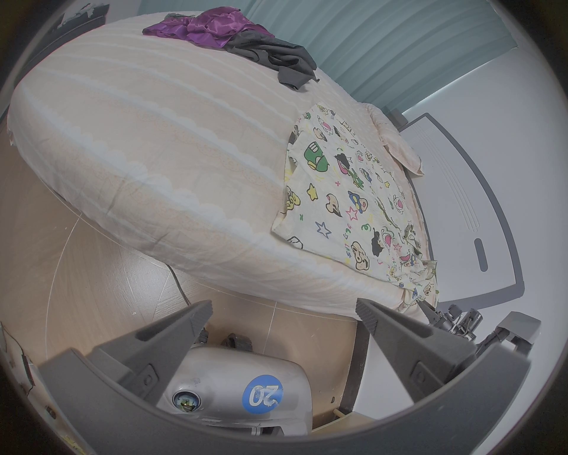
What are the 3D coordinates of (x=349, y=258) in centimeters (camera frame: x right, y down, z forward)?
(9.1, 4.3, 19.8)

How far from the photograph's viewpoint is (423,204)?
70.1 cm

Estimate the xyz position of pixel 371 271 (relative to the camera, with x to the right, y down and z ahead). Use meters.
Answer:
(0.141, 0.071, 0.220)

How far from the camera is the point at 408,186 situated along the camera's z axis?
771 mm

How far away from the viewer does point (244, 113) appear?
0.191m

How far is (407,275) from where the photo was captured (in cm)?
32.2

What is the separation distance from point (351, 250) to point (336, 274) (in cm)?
4.3

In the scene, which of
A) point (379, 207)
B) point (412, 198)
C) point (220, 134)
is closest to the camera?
point (220, 134)

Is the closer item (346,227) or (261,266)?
(261,266)

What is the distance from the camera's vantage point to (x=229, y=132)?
0.164m

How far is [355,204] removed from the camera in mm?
267

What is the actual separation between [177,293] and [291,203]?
0.492 m

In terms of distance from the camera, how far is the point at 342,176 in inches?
10.27

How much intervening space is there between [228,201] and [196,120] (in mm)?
112

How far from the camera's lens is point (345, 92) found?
83.3 centimetres

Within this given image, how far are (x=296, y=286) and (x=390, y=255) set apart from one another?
0.809 feet

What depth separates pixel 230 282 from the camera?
21.4cm

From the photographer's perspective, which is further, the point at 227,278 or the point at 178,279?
the point at 178,279

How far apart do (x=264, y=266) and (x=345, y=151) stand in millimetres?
324

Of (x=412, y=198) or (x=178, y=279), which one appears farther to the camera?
(x=412, y=198)

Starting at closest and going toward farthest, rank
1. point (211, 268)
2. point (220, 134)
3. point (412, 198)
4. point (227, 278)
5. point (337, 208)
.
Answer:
point (220, 134) < point (211, 268) < point (227, 278) < point (337, 208) < point (412, 198)

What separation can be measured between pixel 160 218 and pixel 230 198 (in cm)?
7.1

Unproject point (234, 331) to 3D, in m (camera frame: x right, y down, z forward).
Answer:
(-0.173, 0.359, 0.455)
